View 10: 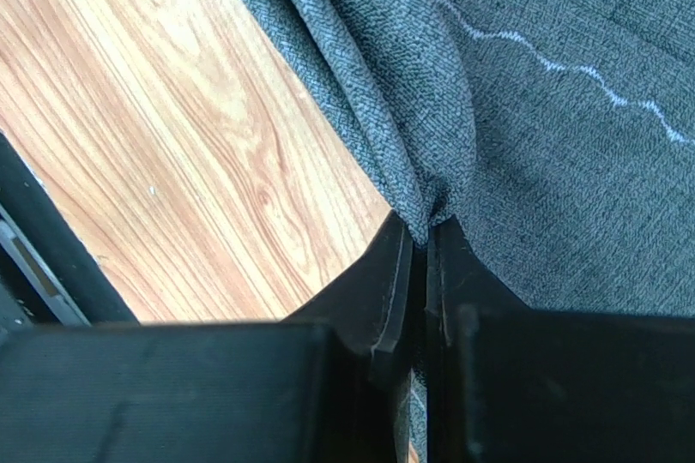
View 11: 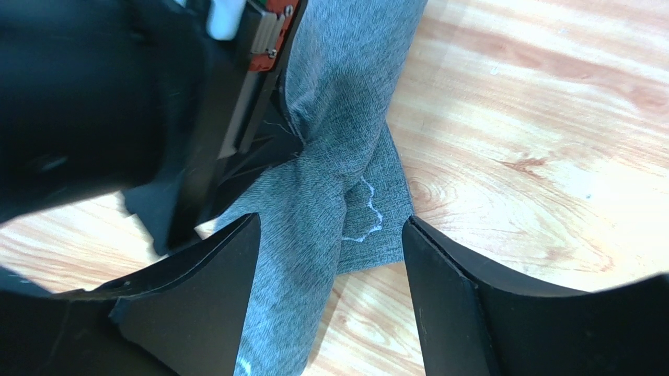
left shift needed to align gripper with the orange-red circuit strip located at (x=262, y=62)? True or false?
true

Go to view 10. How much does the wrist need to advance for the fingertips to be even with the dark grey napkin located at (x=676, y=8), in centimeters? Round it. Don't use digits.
five centimetres

